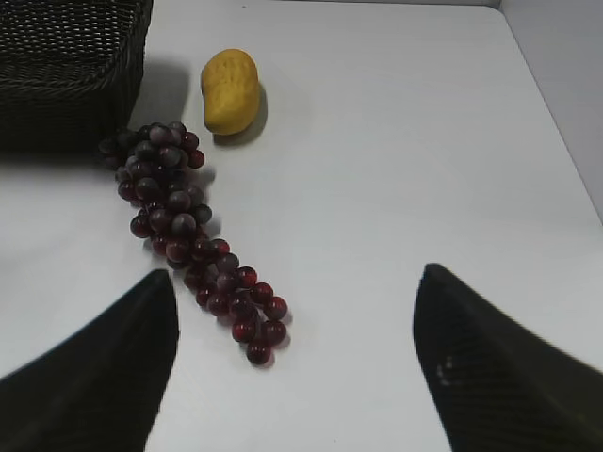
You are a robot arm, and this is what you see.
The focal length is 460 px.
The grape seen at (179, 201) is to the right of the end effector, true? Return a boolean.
False

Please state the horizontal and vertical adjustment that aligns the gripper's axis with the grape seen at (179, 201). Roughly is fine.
Left: 89 mm; down: 71 mm

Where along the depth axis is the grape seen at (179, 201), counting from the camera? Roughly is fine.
362 mm

